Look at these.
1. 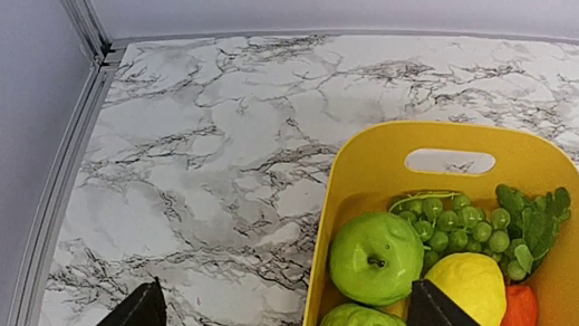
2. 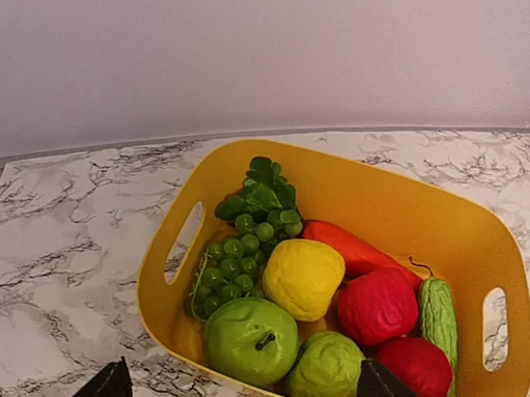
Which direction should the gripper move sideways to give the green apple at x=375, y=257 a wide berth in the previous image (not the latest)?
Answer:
Left
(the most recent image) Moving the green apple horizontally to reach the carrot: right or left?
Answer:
Right
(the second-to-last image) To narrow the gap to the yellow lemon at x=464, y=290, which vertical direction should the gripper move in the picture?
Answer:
Down
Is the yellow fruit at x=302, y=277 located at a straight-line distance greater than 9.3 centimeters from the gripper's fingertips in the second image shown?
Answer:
Yes
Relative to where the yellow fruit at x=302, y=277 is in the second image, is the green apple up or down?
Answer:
Down
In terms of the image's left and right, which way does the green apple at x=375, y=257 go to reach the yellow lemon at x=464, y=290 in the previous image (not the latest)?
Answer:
Right
